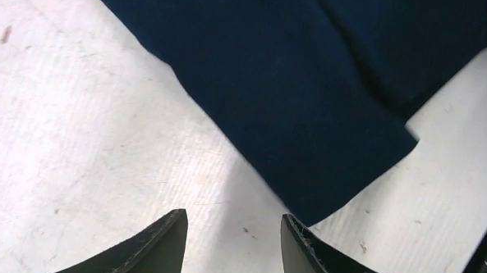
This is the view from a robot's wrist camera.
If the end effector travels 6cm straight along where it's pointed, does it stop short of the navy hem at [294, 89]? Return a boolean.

True

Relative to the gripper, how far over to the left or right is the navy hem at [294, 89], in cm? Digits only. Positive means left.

-3.6

